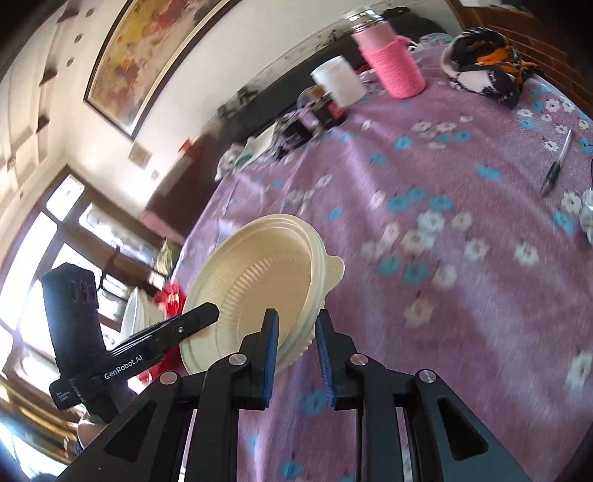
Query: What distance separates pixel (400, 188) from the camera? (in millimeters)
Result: about 208 mm
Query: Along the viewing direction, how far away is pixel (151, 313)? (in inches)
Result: about 11.5 in
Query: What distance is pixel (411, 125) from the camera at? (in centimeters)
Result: about 24.6 cm
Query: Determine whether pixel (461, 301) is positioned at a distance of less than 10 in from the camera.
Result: yes
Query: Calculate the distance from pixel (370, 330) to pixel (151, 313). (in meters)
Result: about 0.306 m
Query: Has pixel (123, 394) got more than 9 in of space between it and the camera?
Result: no
